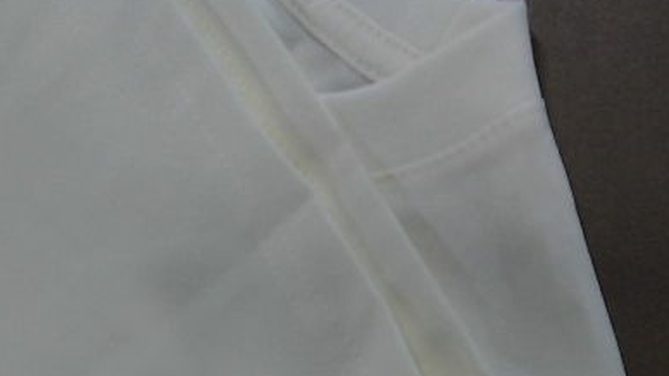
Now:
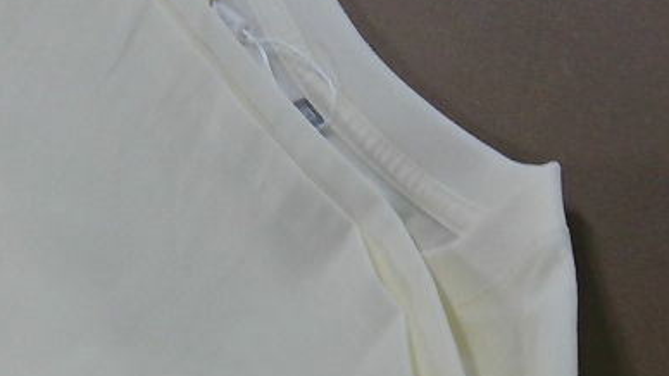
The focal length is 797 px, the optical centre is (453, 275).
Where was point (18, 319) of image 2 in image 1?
out of view
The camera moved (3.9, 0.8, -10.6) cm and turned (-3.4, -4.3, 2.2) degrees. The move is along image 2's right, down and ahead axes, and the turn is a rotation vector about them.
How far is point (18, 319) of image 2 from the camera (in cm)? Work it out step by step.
Match in image 1: out of view, so can't triangulate
Estimated depth: about 32.9 cm
